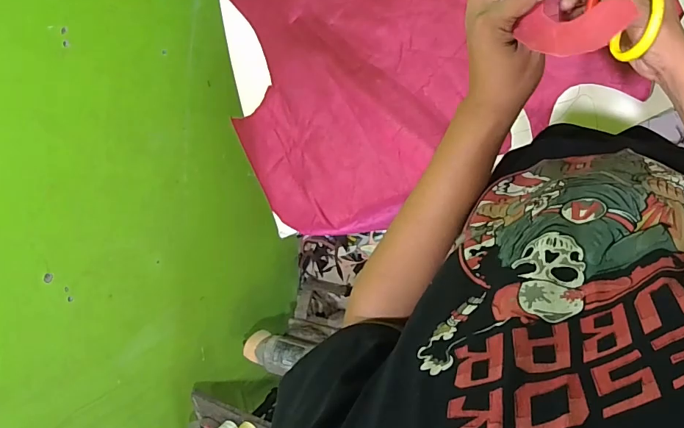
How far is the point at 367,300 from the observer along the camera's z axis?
1.395ft

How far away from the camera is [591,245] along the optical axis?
0.28 meters

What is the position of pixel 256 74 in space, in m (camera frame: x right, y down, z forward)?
(-0.174, -0.255, 0.835)

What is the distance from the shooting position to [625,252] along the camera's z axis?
0.26m

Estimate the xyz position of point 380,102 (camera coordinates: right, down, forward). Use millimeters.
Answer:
(63, -185, 742)

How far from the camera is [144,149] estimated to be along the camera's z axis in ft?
3.32

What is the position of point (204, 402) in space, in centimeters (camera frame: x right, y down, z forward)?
(-42.6, 54.8, 119.7)

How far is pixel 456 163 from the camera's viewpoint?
39.2 centimetres

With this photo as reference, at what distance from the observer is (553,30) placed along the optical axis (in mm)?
319

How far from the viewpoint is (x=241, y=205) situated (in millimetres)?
1383

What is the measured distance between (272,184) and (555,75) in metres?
0.55

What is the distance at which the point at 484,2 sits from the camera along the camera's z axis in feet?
1.09

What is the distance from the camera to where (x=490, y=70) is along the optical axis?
349 millimetres

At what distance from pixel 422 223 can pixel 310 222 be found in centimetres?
46.3
